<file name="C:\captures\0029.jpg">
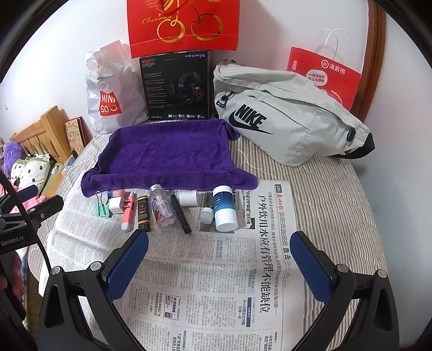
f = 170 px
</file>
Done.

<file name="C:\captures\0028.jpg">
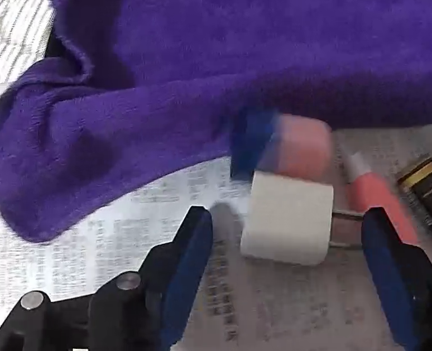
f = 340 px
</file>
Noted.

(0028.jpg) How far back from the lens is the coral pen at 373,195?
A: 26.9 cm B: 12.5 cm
B
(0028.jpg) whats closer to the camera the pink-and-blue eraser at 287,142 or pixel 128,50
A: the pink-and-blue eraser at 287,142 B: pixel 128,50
A
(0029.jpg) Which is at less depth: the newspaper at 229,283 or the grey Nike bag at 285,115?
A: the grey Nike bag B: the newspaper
B
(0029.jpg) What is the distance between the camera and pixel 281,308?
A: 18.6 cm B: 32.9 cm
A
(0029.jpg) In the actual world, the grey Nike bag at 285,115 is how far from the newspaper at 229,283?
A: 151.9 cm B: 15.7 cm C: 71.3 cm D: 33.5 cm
D
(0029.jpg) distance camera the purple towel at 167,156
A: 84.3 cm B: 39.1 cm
B
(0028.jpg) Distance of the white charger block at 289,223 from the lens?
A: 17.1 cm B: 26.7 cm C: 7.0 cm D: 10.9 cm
D
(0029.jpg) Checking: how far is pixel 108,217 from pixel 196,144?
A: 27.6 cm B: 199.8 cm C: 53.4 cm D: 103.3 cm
A
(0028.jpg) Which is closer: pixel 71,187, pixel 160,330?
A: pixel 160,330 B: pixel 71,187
A
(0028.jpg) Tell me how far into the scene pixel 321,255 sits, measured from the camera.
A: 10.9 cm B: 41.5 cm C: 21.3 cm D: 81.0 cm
A
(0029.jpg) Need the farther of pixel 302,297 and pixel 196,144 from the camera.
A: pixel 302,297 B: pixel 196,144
B
